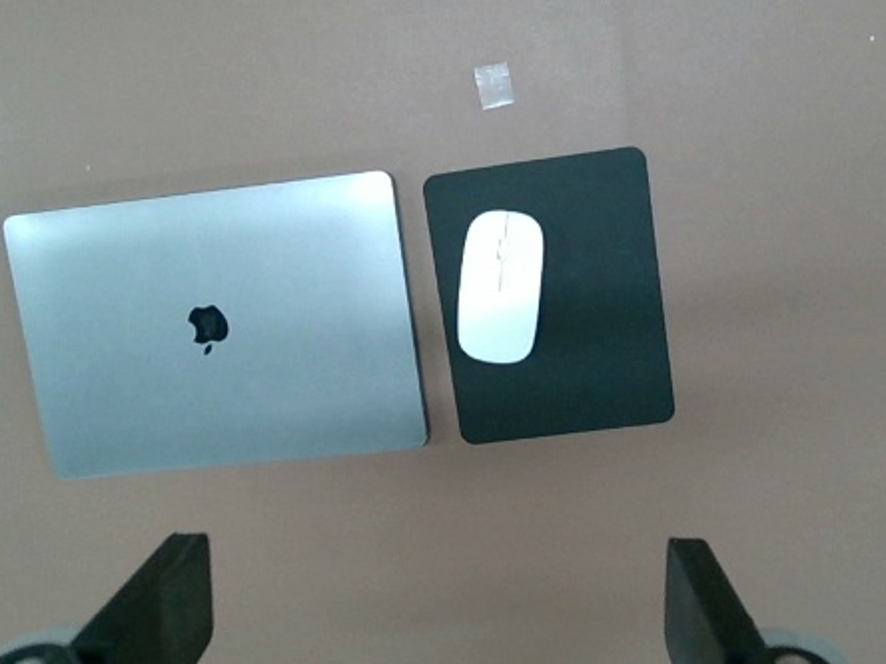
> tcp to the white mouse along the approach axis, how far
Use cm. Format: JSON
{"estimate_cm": 39.7}
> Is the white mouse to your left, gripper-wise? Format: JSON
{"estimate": false}
